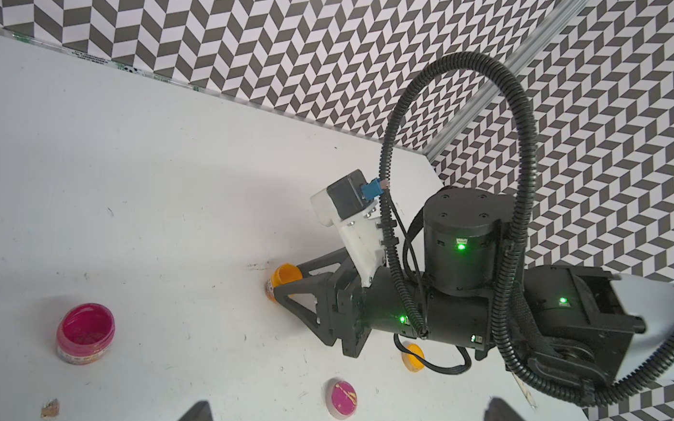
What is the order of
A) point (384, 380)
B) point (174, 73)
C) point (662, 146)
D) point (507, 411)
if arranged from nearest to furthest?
point (507, 411) → point (384, 380) → point (174, 73) → point (662, 146)

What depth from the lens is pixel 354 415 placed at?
341 mm

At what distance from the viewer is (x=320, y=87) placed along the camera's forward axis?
61.9cm

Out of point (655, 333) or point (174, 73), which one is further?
point (174, 73)

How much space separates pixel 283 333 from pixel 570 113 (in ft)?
2.379

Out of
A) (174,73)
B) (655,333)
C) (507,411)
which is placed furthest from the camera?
(174,73)

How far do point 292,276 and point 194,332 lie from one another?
117 mm

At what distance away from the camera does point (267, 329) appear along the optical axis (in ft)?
1.122

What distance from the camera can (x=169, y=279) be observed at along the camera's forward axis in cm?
31.4

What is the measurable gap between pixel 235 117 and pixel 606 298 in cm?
52.0

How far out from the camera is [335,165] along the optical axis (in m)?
0.640

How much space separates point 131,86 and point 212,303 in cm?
31.9

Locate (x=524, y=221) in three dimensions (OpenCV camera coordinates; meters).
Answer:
(0.104, 0.006, 0.180)

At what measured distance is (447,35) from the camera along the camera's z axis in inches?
25.07

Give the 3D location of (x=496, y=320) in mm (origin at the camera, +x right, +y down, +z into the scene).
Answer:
(105, 68, 213)

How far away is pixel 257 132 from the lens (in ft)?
1.820

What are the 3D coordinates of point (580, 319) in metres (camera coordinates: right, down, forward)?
(0.170, 0.071, 0.226)

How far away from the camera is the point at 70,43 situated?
41.8 centimetres

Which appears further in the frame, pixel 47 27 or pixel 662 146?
pixel 662 146

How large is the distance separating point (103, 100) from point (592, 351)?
550mm

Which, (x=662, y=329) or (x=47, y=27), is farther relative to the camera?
(x=47, y=27)

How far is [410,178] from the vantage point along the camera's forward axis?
2.647 feet

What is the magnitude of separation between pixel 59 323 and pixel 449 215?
30.9 cm
